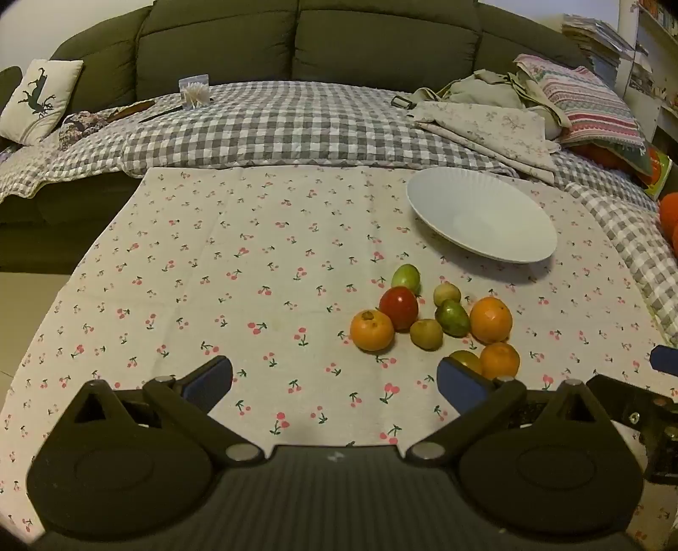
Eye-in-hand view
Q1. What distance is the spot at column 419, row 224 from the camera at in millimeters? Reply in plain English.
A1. Estimated at 399 millimeters.

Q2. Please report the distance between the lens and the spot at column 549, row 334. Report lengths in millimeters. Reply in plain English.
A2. Approximately 275 millimeters.

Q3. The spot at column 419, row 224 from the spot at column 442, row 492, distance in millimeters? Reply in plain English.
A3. Estimated: 383 millimeters.

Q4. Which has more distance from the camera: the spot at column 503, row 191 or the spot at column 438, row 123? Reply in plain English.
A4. Probably the spot at column 438, row 123.

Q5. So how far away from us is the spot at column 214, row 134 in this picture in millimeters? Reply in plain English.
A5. I'd say 479 millimeters.

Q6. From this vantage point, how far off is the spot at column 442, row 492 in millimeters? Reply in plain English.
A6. Somewhere near 46 millimeters.

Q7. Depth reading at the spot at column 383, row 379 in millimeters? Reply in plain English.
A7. Somewhere near 245 millimeters.

